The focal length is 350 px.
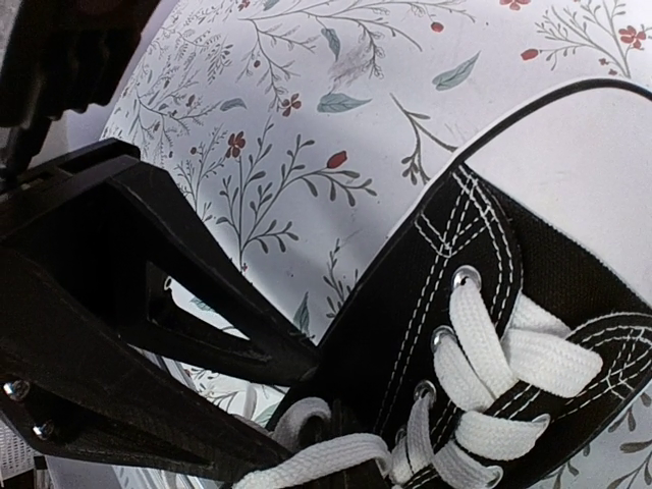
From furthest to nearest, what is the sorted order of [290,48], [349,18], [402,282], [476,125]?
[290,48] → [349,18] → [476,125] → [402,282]

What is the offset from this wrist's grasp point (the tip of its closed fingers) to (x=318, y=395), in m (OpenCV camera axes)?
(-0.005, 0.000, 0.017)

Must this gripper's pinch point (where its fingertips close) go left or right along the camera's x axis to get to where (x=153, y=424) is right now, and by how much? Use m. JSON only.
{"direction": "left", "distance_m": 0.035}

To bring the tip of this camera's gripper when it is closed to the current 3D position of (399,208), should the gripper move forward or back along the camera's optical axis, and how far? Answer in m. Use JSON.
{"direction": "forward", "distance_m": 0.043}

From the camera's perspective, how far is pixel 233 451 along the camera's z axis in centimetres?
5.9

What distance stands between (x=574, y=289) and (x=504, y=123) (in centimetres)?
5.1

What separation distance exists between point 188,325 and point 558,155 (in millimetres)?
122

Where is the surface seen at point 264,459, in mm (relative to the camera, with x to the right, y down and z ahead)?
(-13, 45, 61)

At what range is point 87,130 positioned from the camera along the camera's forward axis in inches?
17.97

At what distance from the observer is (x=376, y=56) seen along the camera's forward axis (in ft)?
0.52

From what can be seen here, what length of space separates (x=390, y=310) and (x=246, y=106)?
17.1 cm

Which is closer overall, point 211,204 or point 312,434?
point 312,434

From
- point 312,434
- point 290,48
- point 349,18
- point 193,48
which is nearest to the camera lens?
point 312,434

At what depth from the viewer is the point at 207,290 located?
0.298ft

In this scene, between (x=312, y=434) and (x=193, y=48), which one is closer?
(x=312, y=434)

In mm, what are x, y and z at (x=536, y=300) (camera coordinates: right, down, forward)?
(46, 13, 67)

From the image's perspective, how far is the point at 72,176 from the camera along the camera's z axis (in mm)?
80

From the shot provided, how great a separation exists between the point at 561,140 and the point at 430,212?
4.2 cm

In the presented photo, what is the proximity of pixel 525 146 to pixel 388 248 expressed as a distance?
51 millimetres

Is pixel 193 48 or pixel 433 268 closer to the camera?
pixel 433 268

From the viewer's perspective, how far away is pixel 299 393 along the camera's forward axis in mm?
115

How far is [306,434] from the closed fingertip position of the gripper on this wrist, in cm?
1.9

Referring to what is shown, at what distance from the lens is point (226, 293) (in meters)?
0.09

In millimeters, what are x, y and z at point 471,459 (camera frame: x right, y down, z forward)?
(31, 47, 61)

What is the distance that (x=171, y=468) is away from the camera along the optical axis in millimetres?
66

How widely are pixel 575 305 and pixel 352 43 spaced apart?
0.17 m

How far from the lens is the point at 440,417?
0.250 feet
